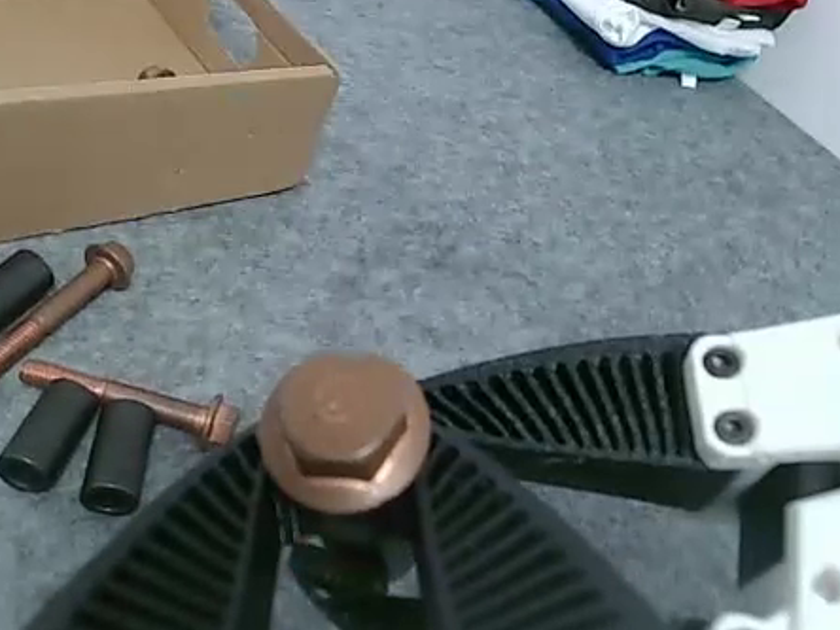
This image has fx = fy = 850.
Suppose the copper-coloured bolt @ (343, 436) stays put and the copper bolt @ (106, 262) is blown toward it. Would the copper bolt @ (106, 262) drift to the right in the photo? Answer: yes
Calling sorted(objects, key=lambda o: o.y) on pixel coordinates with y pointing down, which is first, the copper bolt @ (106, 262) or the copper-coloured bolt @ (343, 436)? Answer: the copper bolt
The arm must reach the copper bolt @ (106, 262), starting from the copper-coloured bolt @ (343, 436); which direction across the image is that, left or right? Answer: left
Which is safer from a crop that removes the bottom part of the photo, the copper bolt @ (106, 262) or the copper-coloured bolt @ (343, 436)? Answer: the copper bolt
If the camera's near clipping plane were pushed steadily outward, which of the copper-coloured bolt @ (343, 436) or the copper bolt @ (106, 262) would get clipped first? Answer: the copper-coloured bolt
